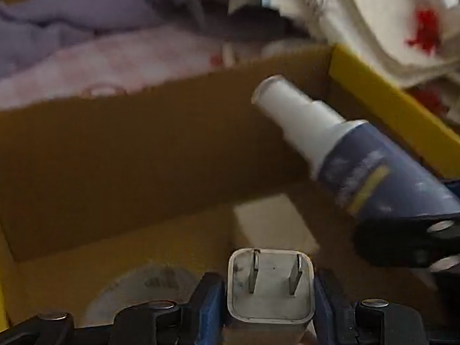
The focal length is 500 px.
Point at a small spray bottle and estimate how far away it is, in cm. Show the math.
Location: (364, 169)
Endpoints: (331, 196), (382, 134)
Size in the image = sqrt((382 - 331)^2 + (196 - 134)^2) = 80 px
True size: about 3.1 cm
Distance from the camera = focal length * true size / size in the image = 500 * 3.1 / 80 = 19.4 cm
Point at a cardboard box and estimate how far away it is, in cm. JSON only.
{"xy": [79, 194], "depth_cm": 28.1}
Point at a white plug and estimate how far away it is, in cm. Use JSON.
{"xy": [268, 284], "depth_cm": 13.4}
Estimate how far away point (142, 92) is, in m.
0.26
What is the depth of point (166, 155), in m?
0.30
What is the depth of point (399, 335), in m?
0.09
